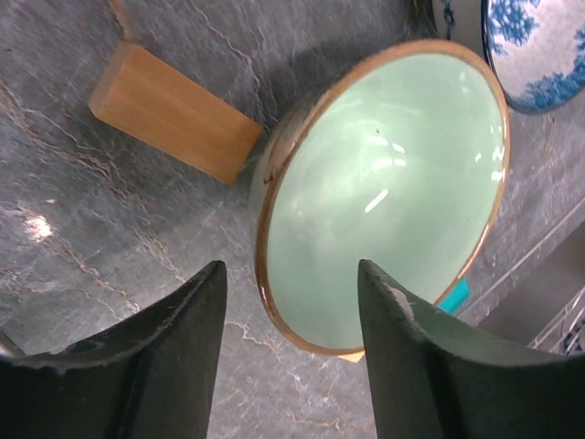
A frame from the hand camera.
[INFO] which farther the point at (152, 358) or the point at (509, 27): The point at (509, 27).
[INFO] sensor-to-point at (145, 199) distance: 15.6 cm.
[INFO] lens-to-point at (360, 297) distance: 13.9 cm.
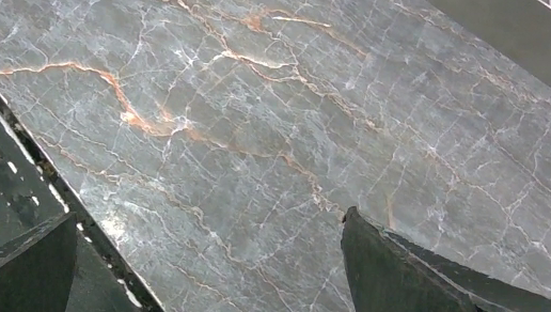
[INFO] which farther the point at (514, 300) or the point at (0, 57): The point at (0, 57).
[INFO] sensor-to-point at (71, 175) distance: 20.3 cm.
[INFO] lens-to-point at (331, 152) distance: 24.1 cm.
